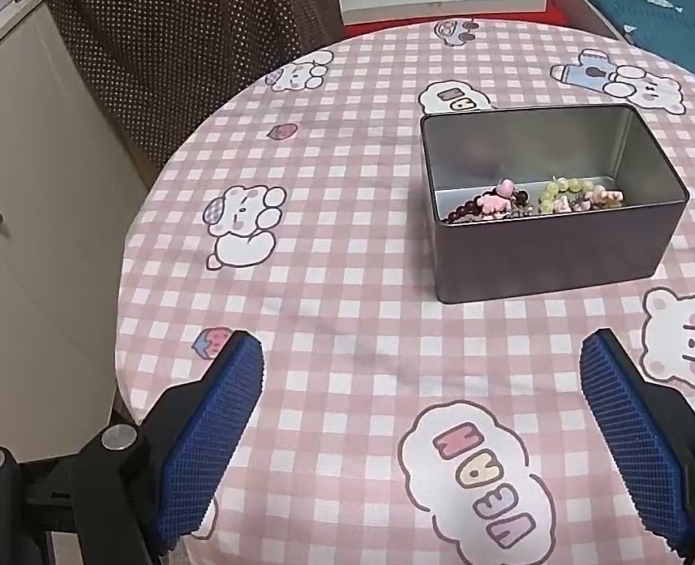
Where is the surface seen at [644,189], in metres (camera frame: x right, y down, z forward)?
(0.188, -0.055, 0.275)

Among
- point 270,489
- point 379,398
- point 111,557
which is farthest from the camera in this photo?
point 379,398

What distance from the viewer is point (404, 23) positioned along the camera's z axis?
129.0cm

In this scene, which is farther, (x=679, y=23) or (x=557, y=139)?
(x=679, y=23)

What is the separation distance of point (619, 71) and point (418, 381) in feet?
1.229

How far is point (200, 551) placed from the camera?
8.81 inches

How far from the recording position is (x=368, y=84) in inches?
17.41

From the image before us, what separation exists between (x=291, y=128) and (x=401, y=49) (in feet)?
0.521

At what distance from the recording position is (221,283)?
0.325 m

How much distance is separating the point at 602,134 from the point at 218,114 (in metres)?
0.339

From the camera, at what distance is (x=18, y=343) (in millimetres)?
702

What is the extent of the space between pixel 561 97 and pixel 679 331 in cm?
24.5

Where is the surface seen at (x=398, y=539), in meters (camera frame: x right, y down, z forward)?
(0.019, 0.123, 0.215)

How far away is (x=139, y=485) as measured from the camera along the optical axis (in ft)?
0.239

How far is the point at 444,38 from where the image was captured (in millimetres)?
478

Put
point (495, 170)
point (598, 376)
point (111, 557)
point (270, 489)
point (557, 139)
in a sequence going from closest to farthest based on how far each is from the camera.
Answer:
point (111, 557) → point (598, 376) → point (270, 489) → point (557, 139) → point (495, 170)

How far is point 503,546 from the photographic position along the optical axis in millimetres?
204

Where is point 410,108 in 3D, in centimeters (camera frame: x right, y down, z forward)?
(5.3, -14.9, 41.1)

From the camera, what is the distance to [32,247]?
76.5 centimetres

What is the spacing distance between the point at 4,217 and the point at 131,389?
0.621m

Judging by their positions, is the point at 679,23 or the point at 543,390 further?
the point at 679,23

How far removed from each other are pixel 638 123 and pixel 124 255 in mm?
372

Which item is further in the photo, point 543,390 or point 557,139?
point 557,139
